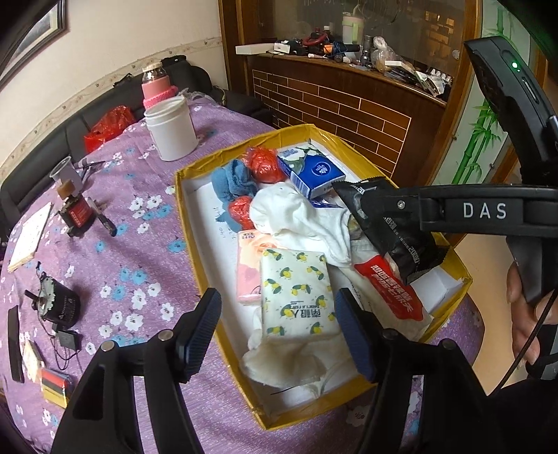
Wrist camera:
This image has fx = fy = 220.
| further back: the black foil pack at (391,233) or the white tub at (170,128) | The white tub |
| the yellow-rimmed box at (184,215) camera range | 9.0in |
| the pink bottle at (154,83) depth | 13.1in |
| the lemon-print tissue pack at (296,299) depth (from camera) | 5.9in |
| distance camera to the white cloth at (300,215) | 7.1in |
